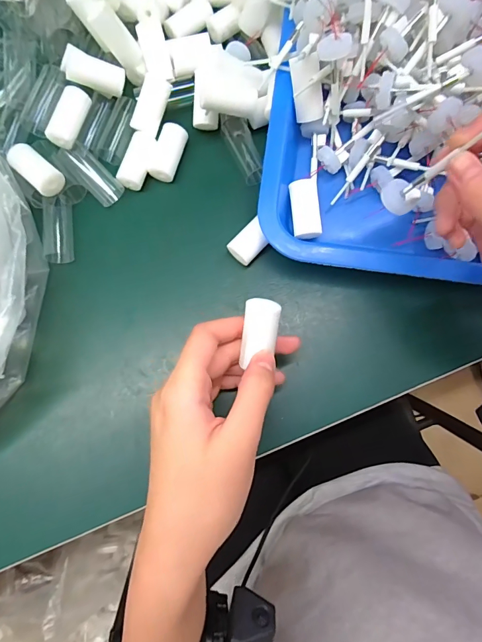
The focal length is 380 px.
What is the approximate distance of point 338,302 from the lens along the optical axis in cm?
28.3

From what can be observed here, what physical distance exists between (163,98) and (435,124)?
0.19 m

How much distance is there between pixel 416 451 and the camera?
545 millimetres

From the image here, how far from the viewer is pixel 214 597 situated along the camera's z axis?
0.27 meters

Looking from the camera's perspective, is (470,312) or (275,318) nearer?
(275,318)

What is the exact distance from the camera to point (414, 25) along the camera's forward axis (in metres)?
0.24

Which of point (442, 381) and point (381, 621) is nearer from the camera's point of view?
point (381, 621)

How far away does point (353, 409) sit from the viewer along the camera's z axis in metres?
0.27

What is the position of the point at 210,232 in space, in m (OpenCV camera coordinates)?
(-0.024, -0.070, 0.297)

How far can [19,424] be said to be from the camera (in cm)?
27.3

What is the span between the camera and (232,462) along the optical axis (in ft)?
0.60

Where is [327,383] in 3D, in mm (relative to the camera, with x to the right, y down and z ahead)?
(63, 45, 273)

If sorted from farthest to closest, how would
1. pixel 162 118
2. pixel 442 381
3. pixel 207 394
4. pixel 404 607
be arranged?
pixel 442 381
pixel 162 118
pixel 404 607
pixel 207 394

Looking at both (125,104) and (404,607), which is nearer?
(404,607)

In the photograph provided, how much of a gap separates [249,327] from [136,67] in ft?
0.79

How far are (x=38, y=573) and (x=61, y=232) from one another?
66.9 cm

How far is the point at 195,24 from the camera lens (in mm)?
321

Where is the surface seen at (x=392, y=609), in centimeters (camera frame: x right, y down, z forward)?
(10.3, 19.5, 25.4)

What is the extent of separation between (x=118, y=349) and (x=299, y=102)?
0.22 m

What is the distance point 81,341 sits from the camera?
0.906 ft

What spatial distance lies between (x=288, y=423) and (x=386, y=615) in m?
0.14

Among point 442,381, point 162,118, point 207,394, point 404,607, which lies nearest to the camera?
point 207,394

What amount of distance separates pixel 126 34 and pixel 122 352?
0.24 metres
